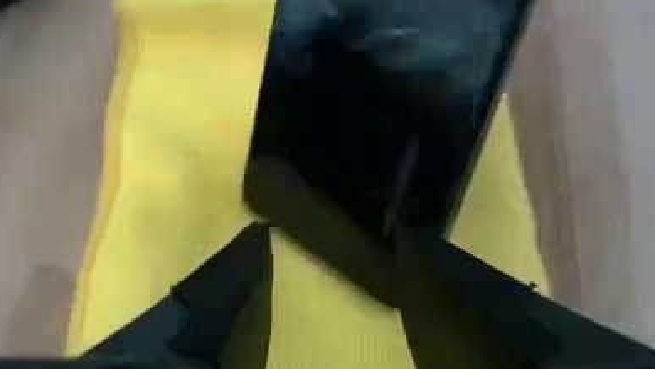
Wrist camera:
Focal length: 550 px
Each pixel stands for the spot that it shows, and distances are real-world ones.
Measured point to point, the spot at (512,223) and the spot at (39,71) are 0.209 m apart.
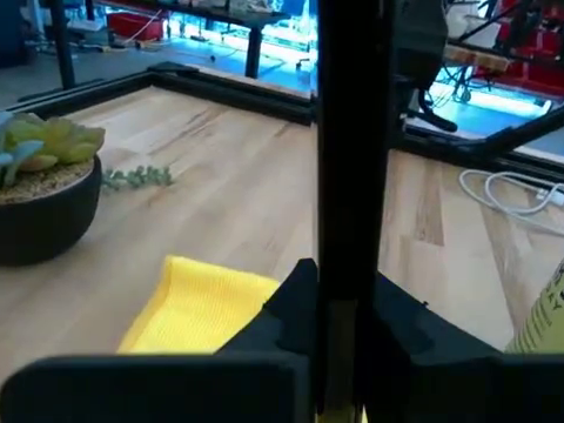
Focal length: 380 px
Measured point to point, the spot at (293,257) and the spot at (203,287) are 0.092 m apart.
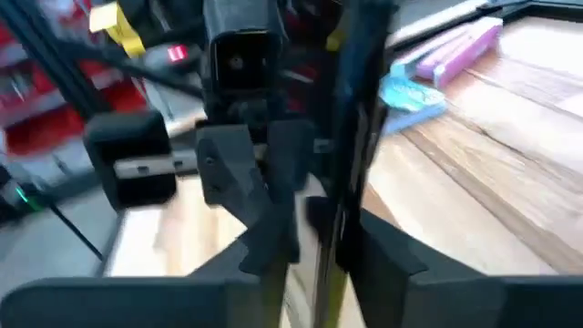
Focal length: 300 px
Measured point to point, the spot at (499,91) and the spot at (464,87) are 0.043 m apart.
